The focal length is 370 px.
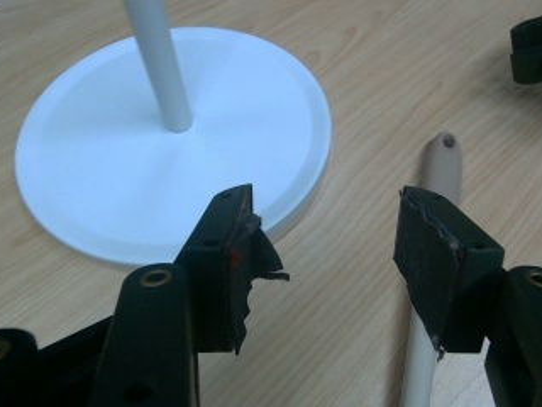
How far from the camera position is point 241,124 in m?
0.26

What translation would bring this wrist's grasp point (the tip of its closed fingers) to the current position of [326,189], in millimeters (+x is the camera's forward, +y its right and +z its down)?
(131, 20, -12)

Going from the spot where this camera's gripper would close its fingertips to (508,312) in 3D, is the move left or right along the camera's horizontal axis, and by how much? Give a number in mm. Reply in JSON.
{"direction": "right", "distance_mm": 28}

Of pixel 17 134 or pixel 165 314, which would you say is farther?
pixel 17 134

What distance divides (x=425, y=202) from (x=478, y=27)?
32.3 centimetres

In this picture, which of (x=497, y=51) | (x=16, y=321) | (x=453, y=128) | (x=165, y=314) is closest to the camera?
(x=165, y=314)

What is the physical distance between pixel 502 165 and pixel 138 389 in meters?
0.27

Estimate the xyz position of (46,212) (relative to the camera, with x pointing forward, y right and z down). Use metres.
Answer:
(0.225, -0.132, 0.006)

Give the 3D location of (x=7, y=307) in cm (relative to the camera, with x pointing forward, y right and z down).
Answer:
(20.8, -14.3, 5.7)

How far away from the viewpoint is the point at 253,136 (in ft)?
0.83

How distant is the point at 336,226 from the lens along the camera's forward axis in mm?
227

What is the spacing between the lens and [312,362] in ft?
0.62

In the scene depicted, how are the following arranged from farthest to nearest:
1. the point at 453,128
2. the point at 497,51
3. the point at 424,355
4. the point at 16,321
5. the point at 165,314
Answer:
the point at 497,51, the point at 453,128, the point at 16,321, the point at 424,355, the point at 165,314

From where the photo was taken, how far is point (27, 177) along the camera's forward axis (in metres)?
0.24

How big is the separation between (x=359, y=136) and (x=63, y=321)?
0.22m

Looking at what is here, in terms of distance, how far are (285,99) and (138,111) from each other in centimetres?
10.5

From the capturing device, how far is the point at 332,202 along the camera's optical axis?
0.774 feet

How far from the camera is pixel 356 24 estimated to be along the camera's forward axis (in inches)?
12.96

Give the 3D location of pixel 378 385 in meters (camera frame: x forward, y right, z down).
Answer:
(0.182, 0.055, 0.092)

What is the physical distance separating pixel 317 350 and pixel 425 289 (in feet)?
0.40

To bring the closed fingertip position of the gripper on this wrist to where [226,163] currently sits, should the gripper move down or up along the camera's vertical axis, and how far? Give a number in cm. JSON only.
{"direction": "up", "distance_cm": 2.8}

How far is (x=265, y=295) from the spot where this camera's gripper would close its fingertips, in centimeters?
11.0

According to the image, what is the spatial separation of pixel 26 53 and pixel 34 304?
218 mm

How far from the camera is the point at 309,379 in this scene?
18.5 cm

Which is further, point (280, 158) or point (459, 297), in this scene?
point (280, 158)

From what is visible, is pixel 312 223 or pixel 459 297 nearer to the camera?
pixel 459 297

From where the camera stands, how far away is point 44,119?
26.0 centimetres
